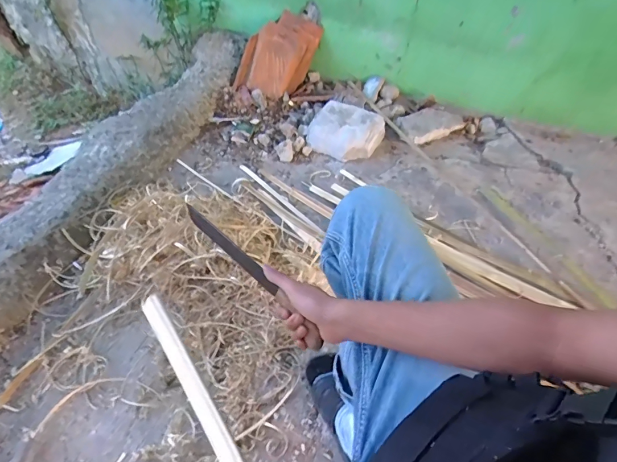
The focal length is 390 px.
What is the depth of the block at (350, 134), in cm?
139.2
